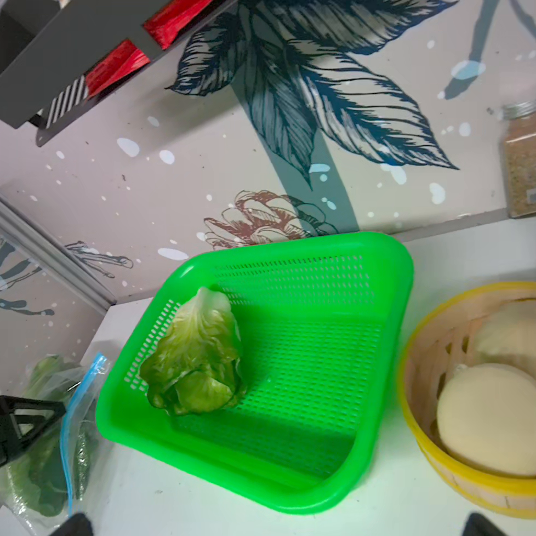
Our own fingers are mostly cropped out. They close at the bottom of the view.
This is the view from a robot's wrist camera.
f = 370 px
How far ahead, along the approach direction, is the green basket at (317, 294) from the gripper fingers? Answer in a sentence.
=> Along the tool axis, the green basket at (317, 294) sits beyond the tool tip by 37.4 cm.
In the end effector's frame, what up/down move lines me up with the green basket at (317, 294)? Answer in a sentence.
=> The up/down move of the end effector in its own frame that lines it up with the green basket at (317, 294) is 9.4 cm down.
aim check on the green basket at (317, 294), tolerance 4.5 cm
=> No
